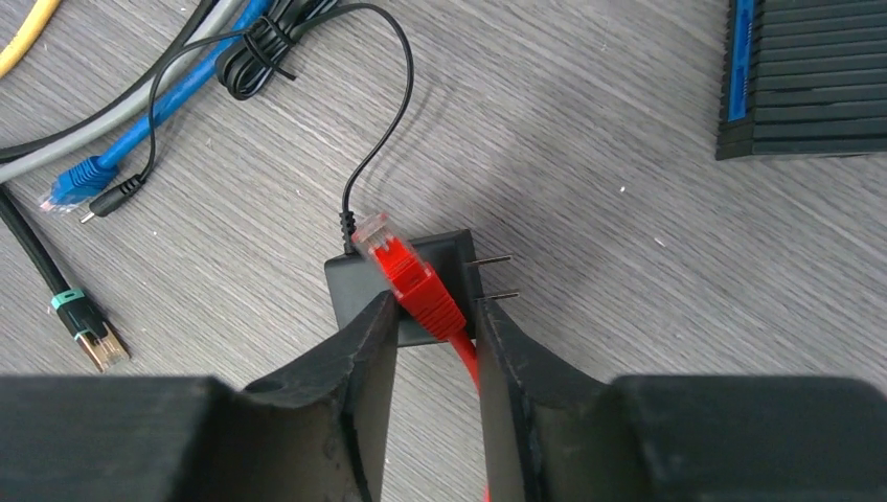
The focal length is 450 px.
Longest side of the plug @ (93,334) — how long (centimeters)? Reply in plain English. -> Roughly 4.1 cm.
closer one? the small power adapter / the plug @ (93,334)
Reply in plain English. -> That's the small power adapter.
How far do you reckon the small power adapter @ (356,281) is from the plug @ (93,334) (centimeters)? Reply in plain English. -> Close to 14.9 cm.
